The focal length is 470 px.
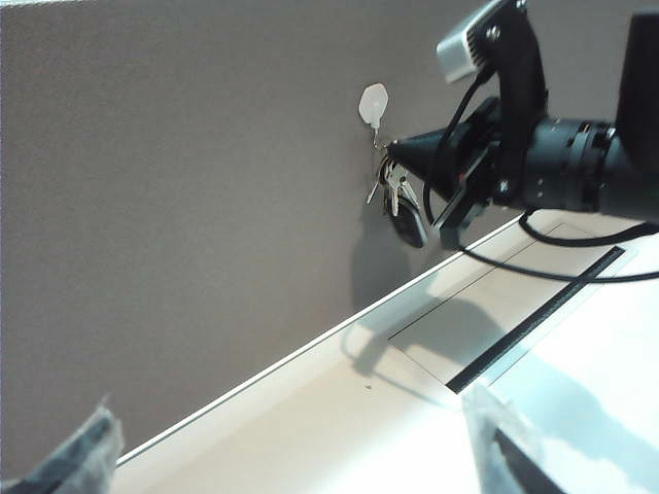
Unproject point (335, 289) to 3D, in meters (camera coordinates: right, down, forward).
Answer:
(-0.003, 0.041, 0.461)

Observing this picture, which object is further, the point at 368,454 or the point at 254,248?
the point at 368,454

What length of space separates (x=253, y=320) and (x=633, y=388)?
0.369 metres

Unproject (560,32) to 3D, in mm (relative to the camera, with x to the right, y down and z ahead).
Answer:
(246, -239, 520)

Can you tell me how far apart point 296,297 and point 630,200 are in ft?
0.888

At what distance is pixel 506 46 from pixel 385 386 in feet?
1.041

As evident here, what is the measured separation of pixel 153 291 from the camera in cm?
32.4

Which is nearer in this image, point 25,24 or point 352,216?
point 25,24

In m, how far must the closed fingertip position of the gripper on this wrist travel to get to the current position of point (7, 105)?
0.221

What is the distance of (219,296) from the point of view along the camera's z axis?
366mm

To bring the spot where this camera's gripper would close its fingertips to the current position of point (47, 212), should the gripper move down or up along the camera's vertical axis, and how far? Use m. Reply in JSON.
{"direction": "up", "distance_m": 0.057}

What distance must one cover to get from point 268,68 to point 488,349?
357mm

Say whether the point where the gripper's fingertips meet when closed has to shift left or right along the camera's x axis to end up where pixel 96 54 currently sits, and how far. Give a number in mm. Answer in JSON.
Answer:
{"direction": "left", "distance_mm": 112}

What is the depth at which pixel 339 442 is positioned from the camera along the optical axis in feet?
1.337

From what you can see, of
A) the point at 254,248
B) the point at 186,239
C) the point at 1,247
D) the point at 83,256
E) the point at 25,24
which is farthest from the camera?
the point at 254,248

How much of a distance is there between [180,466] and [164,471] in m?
0.013

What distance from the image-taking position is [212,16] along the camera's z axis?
266 millimetres

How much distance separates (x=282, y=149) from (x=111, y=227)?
127 mm

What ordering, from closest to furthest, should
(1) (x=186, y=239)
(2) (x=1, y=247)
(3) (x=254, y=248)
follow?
(2) (x=1, y=247), (1) (x=186, y=239), (3) (x=254, y=248)

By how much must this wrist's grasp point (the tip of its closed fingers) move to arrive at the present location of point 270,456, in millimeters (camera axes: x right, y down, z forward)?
(-48, 138, 301)

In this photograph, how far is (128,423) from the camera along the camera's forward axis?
14.35 inches

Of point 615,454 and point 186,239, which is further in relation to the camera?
point 615,454

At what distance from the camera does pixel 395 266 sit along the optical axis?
1.687ft

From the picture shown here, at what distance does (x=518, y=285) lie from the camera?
22.64 inches

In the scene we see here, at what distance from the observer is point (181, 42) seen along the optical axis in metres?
0.261

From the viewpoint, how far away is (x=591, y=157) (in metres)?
0.266

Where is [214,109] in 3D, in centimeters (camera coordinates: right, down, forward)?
(-7.7, -8.6, 29.2)
